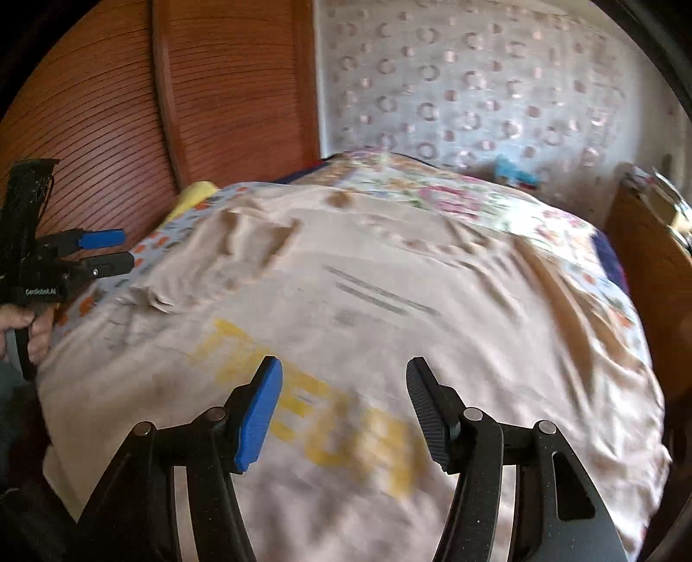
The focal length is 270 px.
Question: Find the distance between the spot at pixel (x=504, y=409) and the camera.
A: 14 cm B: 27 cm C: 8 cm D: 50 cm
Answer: A

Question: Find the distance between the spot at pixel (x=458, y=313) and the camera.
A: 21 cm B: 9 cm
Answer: A

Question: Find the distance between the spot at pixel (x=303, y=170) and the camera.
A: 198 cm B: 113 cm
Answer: B

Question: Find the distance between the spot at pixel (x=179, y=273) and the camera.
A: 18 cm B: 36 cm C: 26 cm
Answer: C

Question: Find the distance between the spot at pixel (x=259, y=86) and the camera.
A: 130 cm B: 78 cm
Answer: B

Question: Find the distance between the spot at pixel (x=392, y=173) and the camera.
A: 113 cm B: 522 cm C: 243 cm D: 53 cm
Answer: A

